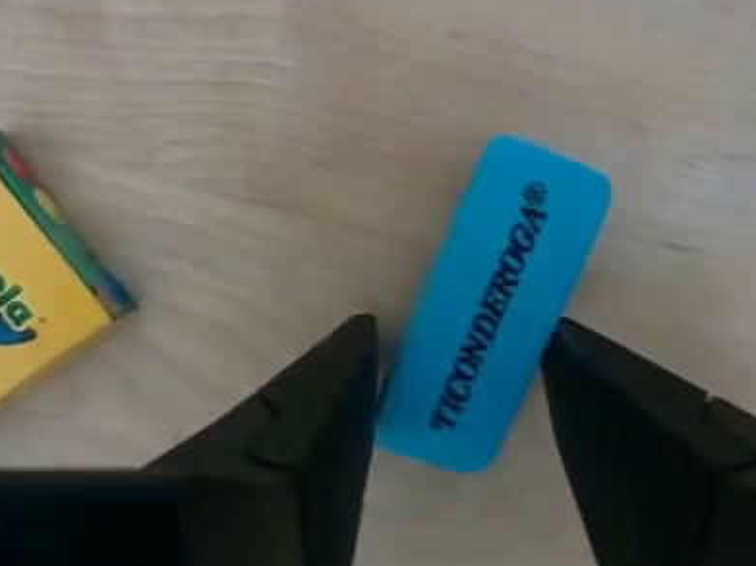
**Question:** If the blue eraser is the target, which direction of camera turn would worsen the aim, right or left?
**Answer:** left

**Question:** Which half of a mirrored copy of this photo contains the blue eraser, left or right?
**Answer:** left

